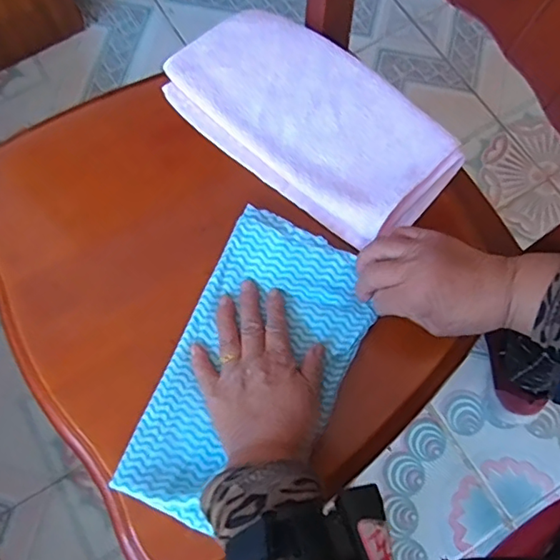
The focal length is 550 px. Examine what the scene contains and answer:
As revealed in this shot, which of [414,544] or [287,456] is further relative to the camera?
[414,544]

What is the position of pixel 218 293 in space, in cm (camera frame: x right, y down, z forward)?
(-5.3, 1.2, 47.0)

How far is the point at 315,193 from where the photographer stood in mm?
488

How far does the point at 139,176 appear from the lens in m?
0.507

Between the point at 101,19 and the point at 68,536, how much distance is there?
3.012 ft

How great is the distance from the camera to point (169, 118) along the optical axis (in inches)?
20.80

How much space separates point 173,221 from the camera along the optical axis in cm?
49.8

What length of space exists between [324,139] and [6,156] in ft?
0.976

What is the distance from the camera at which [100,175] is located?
1.671 ft

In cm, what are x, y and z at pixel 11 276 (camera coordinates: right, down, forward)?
(-23.5, -0.3, 48.2)

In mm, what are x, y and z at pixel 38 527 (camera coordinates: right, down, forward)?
(-354, 363, 810)

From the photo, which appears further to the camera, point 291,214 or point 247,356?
point 291,214

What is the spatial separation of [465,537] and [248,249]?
0.577m

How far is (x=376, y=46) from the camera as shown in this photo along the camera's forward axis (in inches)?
41.07

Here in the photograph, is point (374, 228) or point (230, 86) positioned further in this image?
point (230, 86)

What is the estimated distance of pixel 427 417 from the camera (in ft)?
2.747

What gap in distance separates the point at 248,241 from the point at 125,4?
0.833 metres

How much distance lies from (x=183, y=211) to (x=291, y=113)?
136 millimetres

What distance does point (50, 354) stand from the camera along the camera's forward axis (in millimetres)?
463

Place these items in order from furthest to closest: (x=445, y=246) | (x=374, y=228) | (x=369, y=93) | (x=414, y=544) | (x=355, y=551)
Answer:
(x=414, y=544)
(x=369, y=93)
(x=374, y=228)
(x=445, y=246)
(x=355, y=551)

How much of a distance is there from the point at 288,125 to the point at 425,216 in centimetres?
15.3

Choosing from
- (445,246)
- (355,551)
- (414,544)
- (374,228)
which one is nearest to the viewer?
(355,551)

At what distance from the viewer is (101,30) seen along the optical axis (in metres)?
1.061
